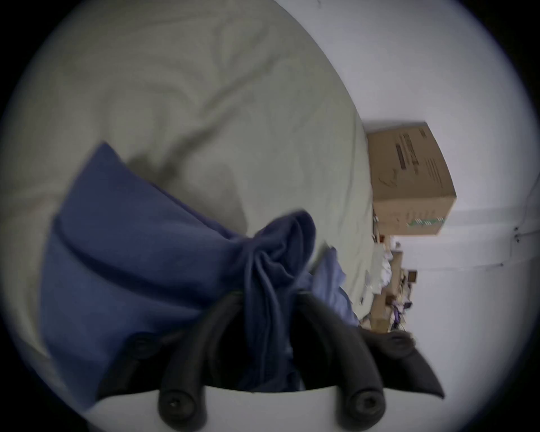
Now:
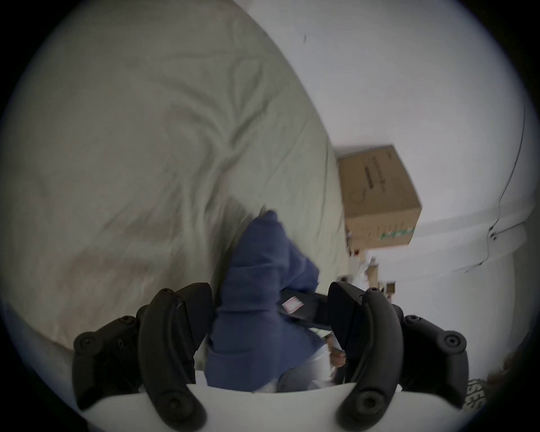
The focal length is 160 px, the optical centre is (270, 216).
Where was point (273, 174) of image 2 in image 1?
[279, 149]
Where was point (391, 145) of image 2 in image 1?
[425, 123]
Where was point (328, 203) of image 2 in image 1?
[355, 185]
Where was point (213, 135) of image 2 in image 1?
[175, 103]
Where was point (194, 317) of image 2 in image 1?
on the gripper
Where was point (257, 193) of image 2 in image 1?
[249, 179]
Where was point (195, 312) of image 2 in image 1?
on the gripper
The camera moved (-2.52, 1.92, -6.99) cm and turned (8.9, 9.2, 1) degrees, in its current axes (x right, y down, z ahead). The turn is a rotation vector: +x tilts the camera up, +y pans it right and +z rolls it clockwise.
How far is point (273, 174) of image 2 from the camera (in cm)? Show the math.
In image 1: (279, 149)
Lens distortion: small
Corrected for the turn = (279, 149) rotated by (-8.9, -9.2, -1) degrees = (252, 177)
Parallax in x = 252 - 273 = -21 px
Pixels from centre = 252 - 270 = -18 px
Depth = (focal length * move right - pixels from centre * move ahead) / parallax = (160 * (-2.52) - (-18) * (-6.99)) / (-21) = (-403.2 - 125.82) / (-21) = -529.02 / (-21) = 25.2 cm
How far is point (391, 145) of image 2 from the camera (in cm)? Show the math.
In image 1: (425, 123)
Lens distortion: too large to triangulate
Depth by eye ≈ 93.4 cm
